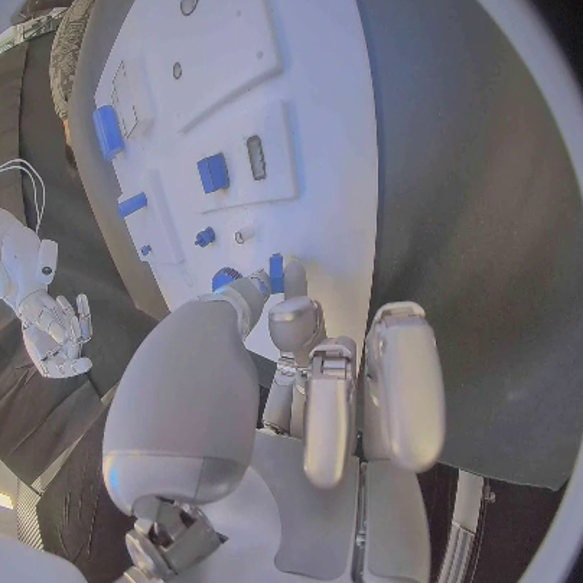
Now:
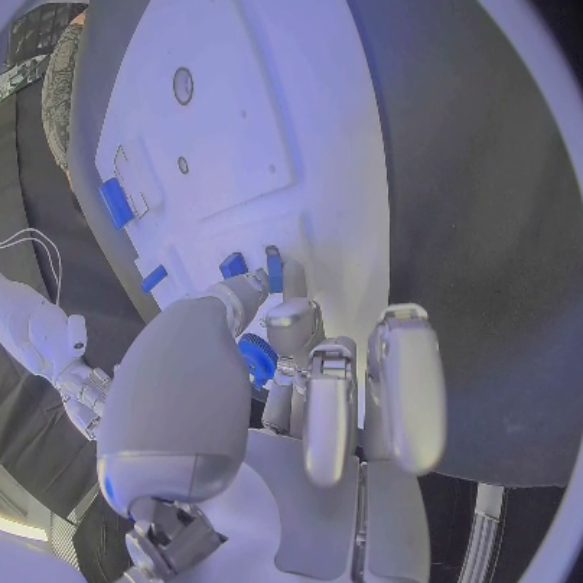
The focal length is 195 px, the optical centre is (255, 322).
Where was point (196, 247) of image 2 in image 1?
[178, 164]
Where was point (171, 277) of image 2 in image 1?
[150, 207]
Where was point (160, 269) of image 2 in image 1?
[141, 196]
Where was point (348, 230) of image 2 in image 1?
[332, 116]
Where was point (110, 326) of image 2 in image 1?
[89, 287]
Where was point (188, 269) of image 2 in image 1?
[168, 193]
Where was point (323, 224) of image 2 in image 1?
[307, 112]
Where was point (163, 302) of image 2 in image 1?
[139, 239]
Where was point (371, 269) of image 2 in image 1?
[356, 159]
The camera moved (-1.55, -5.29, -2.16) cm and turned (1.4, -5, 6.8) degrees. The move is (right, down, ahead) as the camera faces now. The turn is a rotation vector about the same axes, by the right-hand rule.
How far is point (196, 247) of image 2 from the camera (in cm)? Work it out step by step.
In image 1: (178, 164)
Lens distortion: too large to triangulate
Depth by eye ~ 20.1 cm
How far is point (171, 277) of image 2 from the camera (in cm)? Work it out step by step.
In image 1: (150, 207)
Lens distortion: too large to triangulate
Depth by eye ~ 26.1 cm
